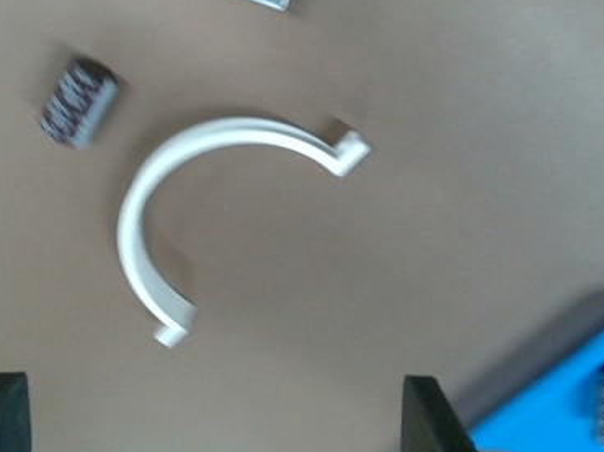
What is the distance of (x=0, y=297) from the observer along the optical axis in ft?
1.47

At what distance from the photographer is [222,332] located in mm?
472

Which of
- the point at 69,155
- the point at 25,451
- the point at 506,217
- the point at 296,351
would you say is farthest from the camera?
the point at 296,351

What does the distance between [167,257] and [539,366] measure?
29.3 centimetres

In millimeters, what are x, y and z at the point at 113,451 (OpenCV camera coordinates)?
(-156, 186, 529)

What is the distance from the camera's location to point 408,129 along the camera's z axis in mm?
398

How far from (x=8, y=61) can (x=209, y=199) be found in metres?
0.15

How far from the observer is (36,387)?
0.49m

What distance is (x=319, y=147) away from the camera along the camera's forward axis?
0.38 meters

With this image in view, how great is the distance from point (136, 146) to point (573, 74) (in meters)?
0.27

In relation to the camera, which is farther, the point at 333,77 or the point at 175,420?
the point at 175,420

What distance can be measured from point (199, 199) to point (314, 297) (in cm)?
11.1

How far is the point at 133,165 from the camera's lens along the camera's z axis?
400mm

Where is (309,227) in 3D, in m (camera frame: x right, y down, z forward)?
(0.004, 0.001, 0.430)

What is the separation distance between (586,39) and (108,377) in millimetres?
405

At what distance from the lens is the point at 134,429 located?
0.52m

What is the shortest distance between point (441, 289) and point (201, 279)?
170 millimetres

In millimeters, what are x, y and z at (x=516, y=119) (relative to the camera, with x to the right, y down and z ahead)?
(133, -66, 399)

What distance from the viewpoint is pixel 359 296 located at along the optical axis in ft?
1.51

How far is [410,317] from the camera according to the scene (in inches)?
18.62

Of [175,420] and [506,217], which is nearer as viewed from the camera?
[506,217]

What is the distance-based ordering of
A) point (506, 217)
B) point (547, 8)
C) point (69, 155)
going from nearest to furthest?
point (547, 8) < point (69, 155) < point (506, 217)

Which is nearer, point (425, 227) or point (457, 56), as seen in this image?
point (457, 56)
